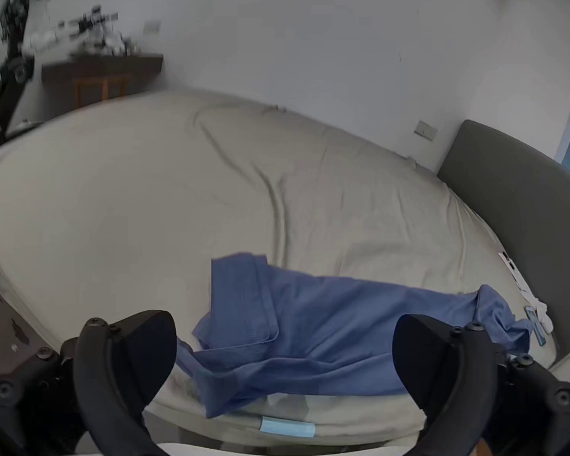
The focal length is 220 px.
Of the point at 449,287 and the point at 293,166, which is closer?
the point at 449,287

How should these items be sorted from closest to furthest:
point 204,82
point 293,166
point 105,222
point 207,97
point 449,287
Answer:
point 105,222, point 449,287, point 293,166, point 207,97, point 204,82

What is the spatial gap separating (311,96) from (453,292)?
1.311 metres

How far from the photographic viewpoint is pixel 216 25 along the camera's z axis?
0.931 m

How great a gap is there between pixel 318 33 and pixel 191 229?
1380 millimetres

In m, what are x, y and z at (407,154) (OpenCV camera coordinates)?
(0.896, -0.524, 1.353)

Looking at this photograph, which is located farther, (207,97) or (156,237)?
(207,97)

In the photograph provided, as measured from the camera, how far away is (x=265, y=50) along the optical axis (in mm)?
1042

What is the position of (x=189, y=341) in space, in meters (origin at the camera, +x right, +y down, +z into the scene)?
(-0.094, 0.113, 0.183)

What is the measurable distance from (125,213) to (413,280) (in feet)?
1.636

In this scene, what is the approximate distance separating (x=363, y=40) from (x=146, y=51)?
154.6 cm

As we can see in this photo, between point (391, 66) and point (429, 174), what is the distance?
0.779 meters

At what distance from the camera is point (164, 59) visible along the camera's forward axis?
1079 millimetres

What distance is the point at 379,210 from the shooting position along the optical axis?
526 mm

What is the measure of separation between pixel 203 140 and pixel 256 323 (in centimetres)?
47.9

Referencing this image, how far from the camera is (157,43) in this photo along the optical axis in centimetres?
99.5

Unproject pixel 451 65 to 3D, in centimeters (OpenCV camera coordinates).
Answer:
(113.2, -106.6, 88.0)

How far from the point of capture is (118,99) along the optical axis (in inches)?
23.12

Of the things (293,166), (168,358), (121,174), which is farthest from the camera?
(293,166)

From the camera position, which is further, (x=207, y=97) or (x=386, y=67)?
(x=386, y=67)

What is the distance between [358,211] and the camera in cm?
48.5

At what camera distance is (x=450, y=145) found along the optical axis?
1194 millimetres

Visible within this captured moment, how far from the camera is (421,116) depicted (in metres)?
1.163
